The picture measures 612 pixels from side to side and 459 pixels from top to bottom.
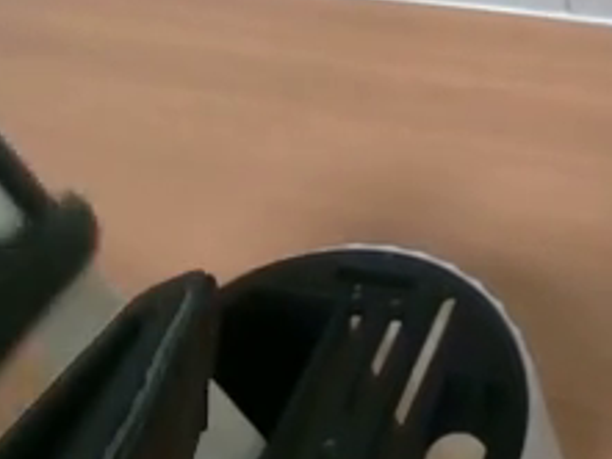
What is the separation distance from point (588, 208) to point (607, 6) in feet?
0.56

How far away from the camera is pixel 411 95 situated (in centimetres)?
74.4

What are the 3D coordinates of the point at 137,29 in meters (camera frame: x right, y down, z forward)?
(-0.153, -0.188, 0.937)

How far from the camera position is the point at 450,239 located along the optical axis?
63.2 centimetres

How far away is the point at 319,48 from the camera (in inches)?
31.93

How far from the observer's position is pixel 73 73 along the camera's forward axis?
0.92 metres

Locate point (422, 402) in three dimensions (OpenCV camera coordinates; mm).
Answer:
(38, 57, 290)

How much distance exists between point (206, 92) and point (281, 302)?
553 mm

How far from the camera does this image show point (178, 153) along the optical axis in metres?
0.81

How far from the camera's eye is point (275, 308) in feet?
1.10

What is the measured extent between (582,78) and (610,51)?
0.108 feet

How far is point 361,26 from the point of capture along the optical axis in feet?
2.64

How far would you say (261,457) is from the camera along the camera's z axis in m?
0.30

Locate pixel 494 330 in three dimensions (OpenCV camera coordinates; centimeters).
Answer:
(6.2, 3.4, 29.3)

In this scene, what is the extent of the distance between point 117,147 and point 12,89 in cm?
15.0

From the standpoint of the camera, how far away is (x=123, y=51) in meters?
0.94

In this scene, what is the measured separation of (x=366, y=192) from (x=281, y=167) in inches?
3.46
